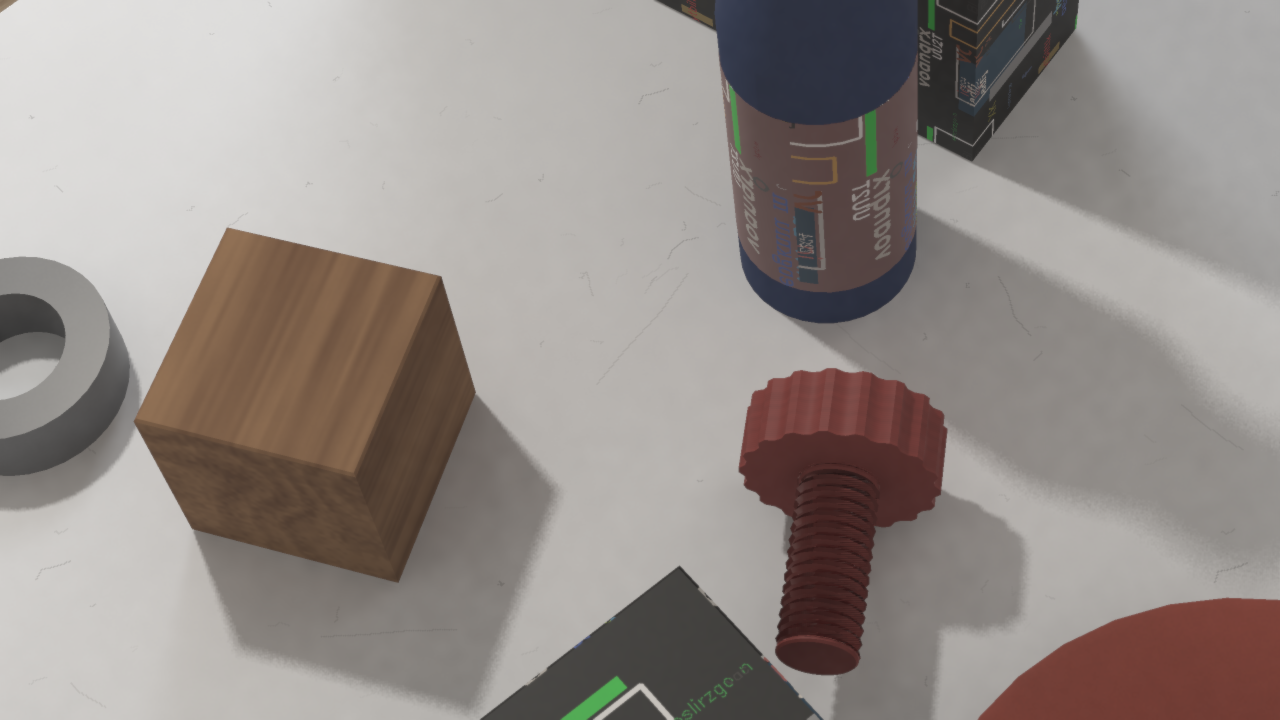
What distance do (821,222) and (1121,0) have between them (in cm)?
13.9

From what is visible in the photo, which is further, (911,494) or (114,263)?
(114,263)

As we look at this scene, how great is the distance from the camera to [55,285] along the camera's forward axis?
2.089 feet

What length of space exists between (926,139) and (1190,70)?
0.074 m

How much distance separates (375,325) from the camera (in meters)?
0.577

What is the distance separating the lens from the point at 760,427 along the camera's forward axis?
0.576m

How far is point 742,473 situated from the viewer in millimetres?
584

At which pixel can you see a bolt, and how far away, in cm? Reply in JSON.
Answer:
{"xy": [836, 494], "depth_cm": 57.0}

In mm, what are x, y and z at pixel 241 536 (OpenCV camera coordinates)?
(-99, 44, 610)

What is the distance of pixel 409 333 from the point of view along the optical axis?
57.5cm

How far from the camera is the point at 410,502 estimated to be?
599 mm

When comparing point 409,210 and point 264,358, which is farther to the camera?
point 409,210

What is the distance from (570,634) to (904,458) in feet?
0.305

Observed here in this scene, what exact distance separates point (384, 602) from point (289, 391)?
0.064 metres

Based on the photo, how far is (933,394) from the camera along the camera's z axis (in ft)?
2.026

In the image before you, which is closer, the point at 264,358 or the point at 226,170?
the point at 264,358

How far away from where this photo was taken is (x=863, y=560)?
1.854 feet

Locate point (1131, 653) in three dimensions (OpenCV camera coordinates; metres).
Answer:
(0.112, 0.067, 0.559)
